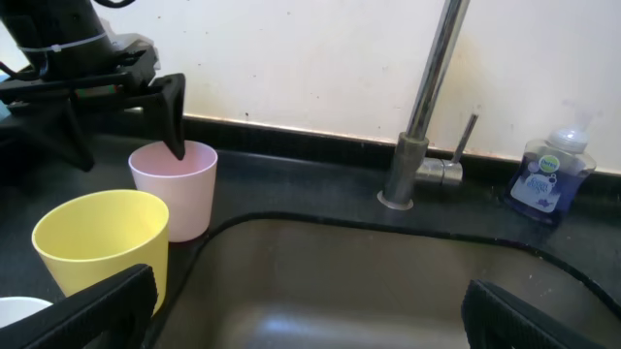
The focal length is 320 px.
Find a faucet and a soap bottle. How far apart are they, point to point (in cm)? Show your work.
Faucet: at (414, 168), depth ~ 35.3 cm
Soap bottle: at (557, 165), depth ~ 36.0 cm
Difference in the image plane ~ 16.7 cm
Depth difference = 36.0 - 35.3 = 0.7 cm
Total distance = sqrt(difference in the image plane**2 + depth difference**2) = sqrt(16.7**2 + 0.7**2) = 16.7 cm
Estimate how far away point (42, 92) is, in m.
0.228
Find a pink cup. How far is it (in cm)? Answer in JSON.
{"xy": [179, 180], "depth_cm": 25.5}
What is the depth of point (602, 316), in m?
0.283
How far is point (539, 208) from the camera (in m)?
0.379
